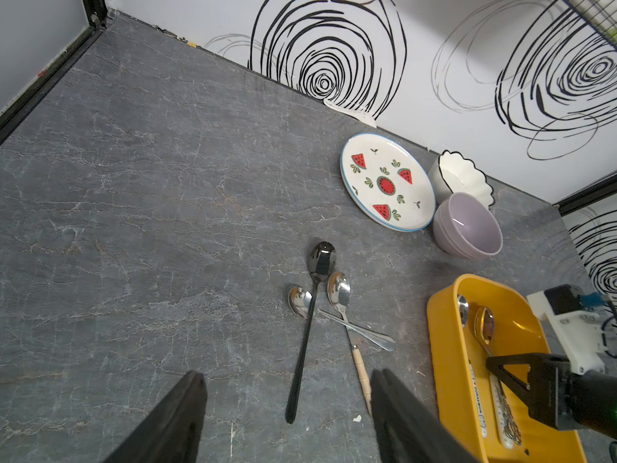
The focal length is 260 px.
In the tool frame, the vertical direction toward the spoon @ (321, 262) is down.
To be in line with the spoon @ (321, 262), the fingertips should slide 48 millimetres to the right.
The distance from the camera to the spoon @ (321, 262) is 353 millimetres.
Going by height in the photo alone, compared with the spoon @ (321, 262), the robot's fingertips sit lower.
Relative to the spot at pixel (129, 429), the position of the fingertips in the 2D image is higher.
